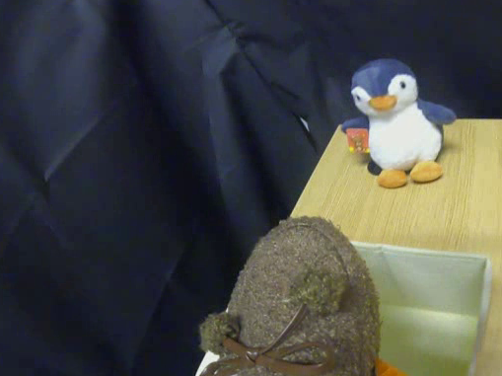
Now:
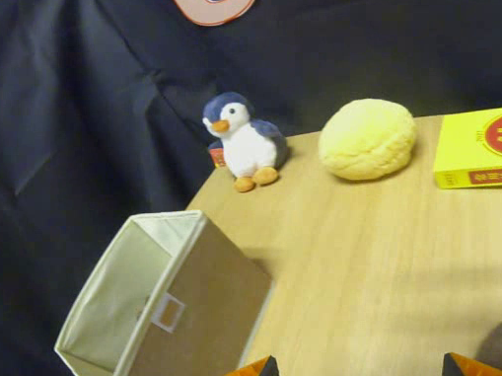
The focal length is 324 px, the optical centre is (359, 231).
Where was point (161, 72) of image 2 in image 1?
[242, 25]
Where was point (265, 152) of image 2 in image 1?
[431, 143]
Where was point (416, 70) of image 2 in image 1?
out of view
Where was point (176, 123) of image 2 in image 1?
[258, 87]
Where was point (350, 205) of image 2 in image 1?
out of view
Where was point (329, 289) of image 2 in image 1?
out of view
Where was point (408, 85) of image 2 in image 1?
out of view
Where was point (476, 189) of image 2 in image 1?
out of view
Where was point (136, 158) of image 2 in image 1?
[205, 127]
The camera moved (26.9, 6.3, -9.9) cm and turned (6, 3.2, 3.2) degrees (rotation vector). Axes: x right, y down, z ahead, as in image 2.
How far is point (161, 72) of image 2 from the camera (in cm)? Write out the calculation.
Same point in image 1: (242, 25)
Lens distortion: too large to triangulate
Depth by eye ≈ 81.2 cm
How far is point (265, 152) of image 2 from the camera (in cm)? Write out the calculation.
Same point in image 1: (431, 143)
Lens distortion: too large to triangulate
Depth by eye ≈ 61.3 cm
